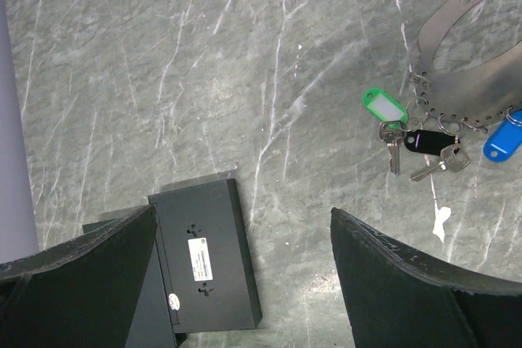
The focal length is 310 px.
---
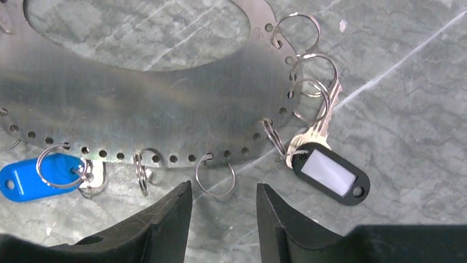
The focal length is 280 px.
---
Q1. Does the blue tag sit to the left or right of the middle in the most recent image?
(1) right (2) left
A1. 2

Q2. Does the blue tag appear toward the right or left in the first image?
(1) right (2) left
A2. 1

